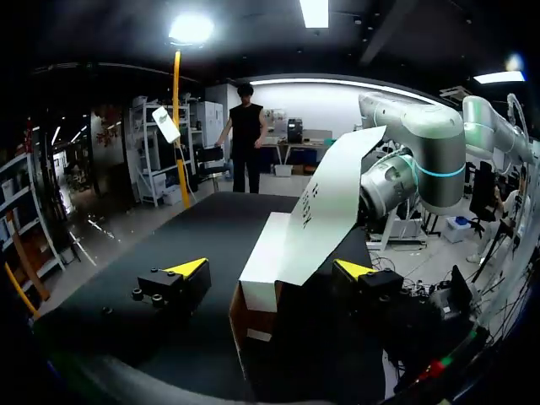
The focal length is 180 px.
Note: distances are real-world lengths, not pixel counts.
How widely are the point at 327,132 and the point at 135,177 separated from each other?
458.5cm

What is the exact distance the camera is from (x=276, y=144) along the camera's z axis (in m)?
4.367

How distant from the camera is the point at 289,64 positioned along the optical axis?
373.0 centimetres

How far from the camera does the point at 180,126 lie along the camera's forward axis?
3318mm

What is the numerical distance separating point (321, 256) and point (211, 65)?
5.110m

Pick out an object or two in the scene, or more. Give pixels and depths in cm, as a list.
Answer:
- box [274, 253]: 21.2 cm

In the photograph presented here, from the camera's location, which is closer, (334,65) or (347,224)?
(347,224)

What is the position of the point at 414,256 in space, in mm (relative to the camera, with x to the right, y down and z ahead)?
(1467, 594, 1317)

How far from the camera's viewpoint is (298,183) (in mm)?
3652

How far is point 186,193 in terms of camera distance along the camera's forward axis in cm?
112.8

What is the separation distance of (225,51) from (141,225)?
3.974 m

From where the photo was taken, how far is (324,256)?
4.49 inches

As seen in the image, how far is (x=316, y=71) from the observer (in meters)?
3.639

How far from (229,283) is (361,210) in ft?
1.001

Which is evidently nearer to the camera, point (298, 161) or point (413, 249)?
point (413, 249)

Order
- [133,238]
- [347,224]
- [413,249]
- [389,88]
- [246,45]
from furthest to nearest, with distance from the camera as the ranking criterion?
[389,88] → [246,45] → [133,238] → [413,249] → [347,224]

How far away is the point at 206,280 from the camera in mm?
104

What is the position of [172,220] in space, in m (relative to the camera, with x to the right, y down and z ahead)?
(-0.377, 0.086, 0.604)
